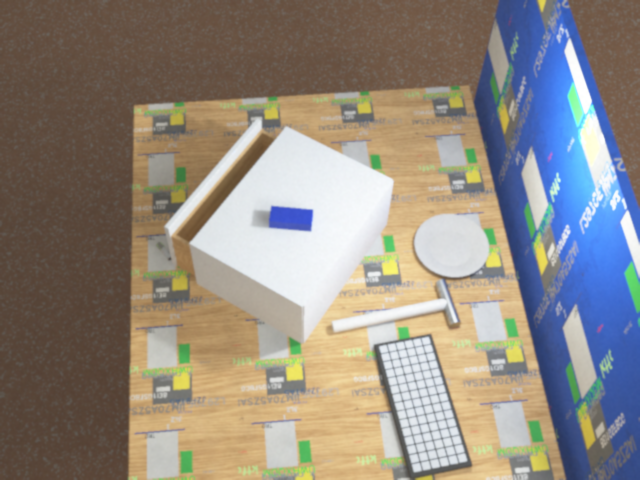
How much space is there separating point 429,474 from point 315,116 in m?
0.961

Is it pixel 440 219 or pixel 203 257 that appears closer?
pixel 203 257

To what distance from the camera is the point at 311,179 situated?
1993 millimetres

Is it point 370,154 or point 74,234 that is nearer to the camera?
point 370,154

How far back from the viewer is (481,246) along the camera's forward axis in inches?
82.53

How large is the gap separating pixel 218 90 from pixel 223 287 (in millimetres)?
1394

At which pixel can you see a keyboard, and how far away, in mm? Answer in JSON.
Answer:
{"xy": [422, 407], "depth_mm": 1878}

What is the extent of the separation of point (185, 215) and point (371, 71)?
4.904 ft

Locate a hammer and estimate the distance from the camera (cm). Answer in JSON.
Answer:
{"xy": [406, 311], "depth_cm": 198.9}

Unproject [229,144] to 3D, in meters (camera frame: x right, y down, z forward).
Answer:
(-0.226, -0.239, 2.257)

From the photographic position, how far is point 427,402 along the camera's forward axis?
1884mm

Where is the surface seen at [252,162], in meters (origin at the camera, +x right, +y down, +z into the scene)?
(-0.160, -0.184, 2.143)

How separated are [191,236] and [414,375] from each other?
0.583 m

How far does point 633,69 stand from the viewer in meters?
3.304

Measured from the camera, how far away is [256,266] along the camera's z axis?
1871 mm

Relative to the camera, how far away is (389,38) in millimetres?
3361

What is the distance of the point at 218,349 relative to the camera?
195.7 centimetres

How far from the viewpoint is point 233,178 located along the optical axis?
2087 millimetres
